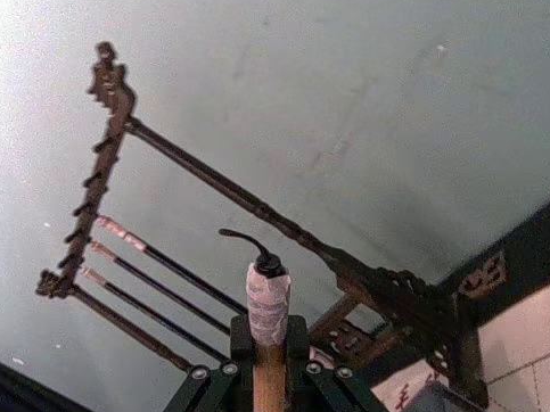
How far does the spot at pixel (497,389) lie from the point of view of this shot?
Answer: about 321 millimetres
Tell me how far into the scene the spot at pixel (490,393) sits, measured from the camera.
Answer: about 325 millimetres
Camera-wise, the spot at pixel (508,14) or the spot at pixel (132,377), which is closer?
Answer: the spot at pixel (508,14)
